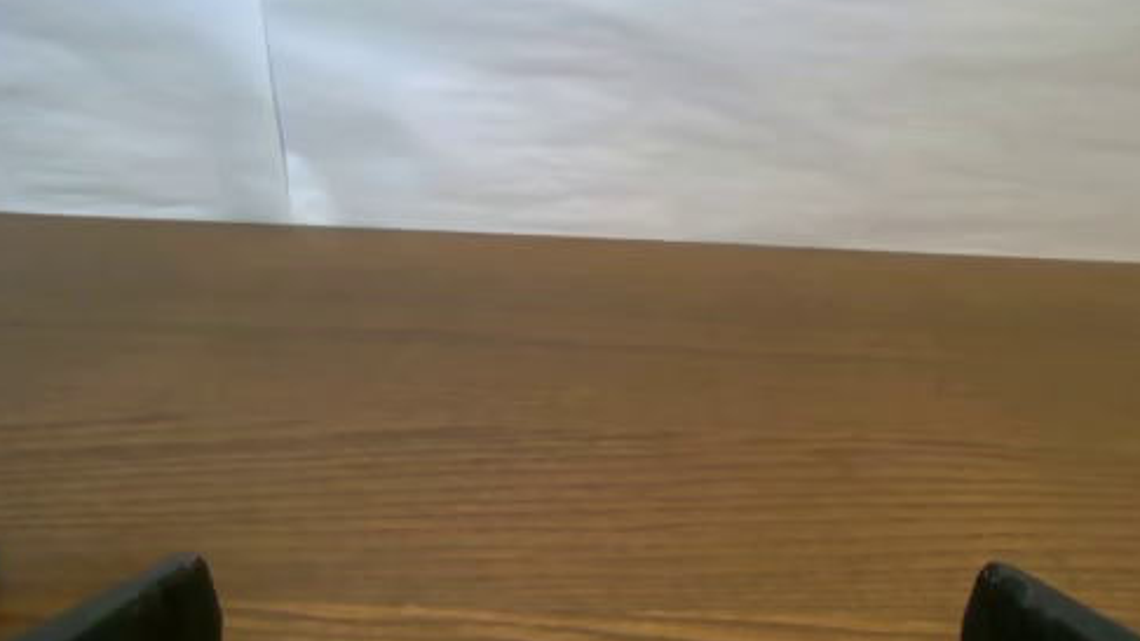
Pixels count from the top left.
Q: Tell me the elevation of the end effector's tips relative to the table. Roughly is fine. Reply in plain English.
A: The tips are 18 cm up.
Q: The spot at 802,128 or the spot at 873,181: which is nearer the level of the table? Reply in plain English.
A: The spot at 873,181 is lower.
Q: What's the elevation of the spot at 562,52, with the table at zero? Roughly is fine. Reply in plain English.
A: Its height is 15 cm.
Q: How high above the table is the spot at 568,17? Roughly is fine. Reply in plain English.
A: It's 17 cm up.
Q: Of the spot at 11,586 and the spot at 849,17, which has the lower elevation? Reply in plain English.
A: It's the spot at 11,586.
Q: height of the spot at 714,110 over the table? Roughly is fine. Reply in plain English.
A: It's 11 cm up.
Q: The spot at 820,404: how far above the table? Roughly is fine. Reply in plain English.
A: It's 0 cm up.
